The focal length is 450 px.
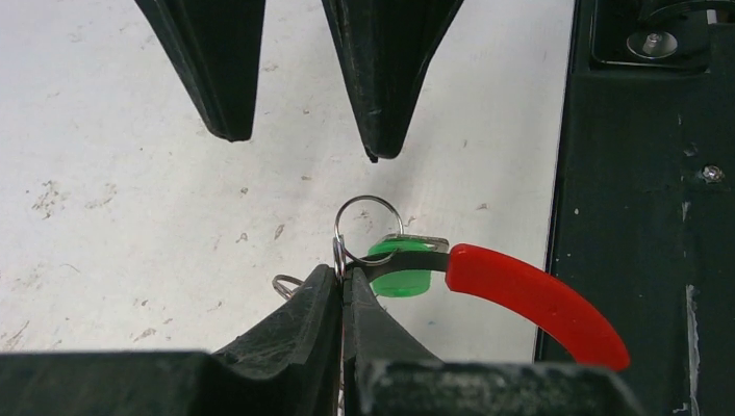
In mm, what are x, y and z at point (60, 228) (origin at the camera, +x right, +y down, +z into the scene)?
(-218, 14, 312)

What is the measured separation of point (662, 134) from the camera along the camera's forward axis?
0.275 meters

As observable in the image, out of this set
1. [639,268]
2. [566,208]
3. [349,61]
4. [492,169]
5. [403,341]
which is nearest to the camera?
[403,341]

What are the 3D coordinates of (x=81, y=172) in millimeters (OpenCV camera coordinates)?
(-220, -28, 340)

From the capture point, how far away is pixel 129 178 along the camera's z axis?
0.328m

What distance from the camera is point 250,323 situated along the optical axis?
24.9 cm

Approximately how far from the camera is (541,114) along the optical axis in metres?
0.300

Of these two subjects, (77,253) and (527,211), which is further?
(77,253)

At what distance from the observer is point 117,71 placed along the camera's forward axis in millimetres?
406

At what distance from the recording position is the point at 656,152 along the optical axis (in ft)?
0.885

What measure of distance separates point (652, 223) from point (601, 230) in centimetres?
2.7

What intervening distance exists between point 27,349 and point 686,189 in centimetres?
39.6

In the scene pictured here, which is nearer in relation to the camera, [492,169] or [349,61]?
[349,61]

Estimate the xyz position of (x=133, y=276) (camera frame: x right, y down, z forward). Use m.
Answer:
(-0.149, 0.043, 0.280)

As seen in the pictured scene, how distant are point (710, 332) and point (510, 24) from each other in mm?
251

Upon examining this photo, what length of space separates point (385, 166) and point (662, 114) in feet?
0.571

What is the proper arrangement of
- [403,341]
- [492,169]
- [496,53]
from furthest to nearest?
[496,53] → [492,169] → [403,341]

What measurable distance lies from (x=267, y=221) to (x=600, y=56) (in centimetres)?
25.1

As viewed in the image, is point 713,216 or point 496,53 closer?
point 713,216

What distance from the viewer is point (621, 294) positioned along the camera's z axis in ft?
0.747

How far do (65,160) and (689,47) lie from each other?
1.512ft

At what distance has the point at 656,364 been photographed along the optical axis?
0.680ft

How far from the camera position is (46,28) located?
0.469 m
